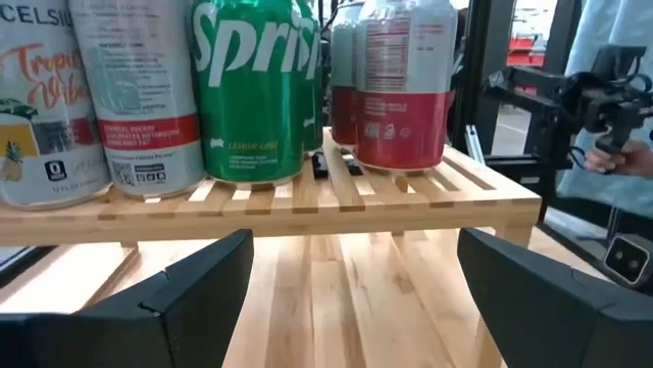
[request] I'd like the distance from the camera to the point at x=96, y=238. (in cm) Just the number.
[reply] 18.9
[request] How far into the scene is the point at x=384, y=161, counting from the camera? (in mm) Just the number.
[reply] 235
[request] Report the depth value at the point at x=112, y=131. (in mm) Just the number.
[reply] 186
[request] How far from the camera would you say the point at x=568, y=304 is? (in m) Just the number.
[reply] 0.064
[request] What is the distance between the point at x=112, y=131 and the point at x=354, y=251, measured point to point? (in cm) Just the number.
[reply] 34.2
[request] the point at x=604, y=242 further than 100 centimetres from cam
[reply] Yes
